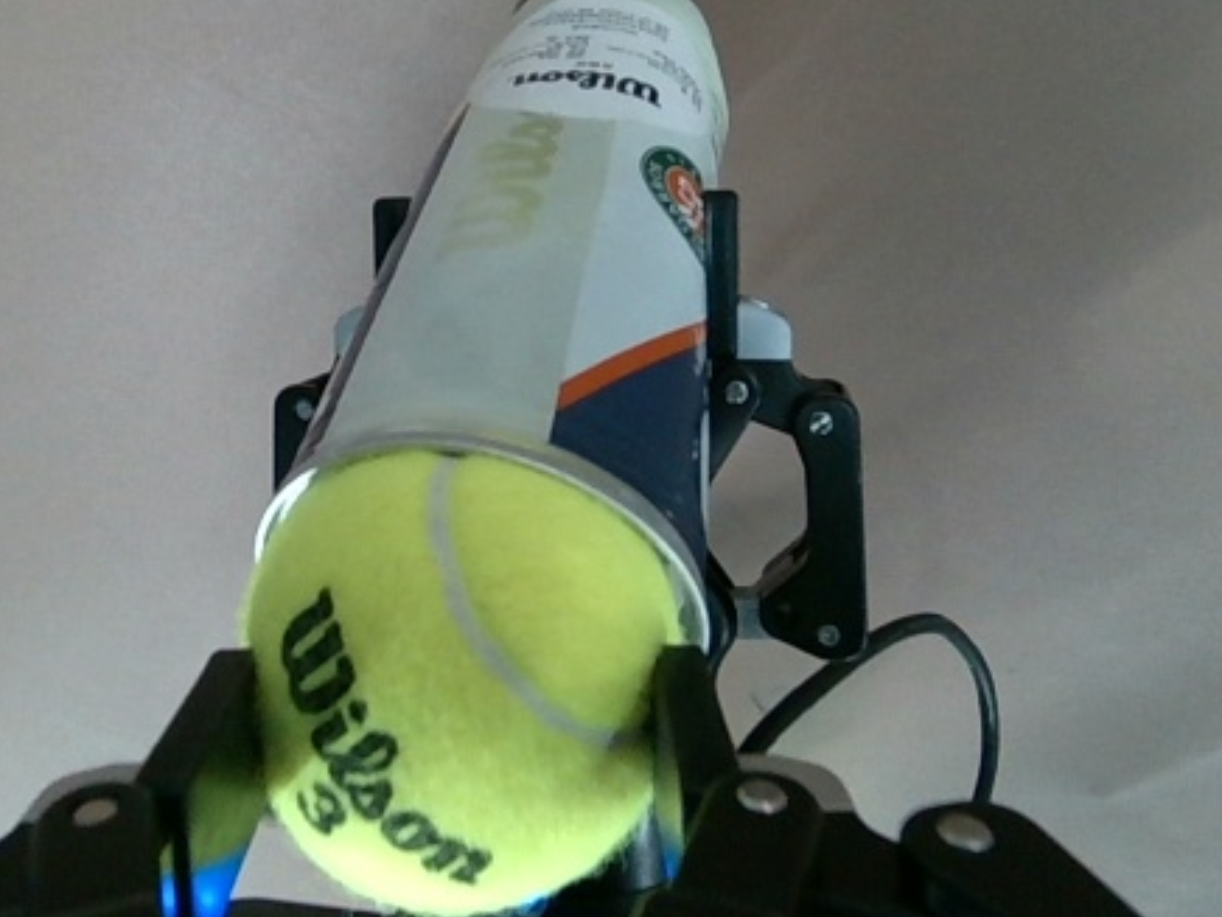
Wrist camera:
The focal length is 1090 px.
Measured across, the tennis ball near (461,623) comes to 52mm.
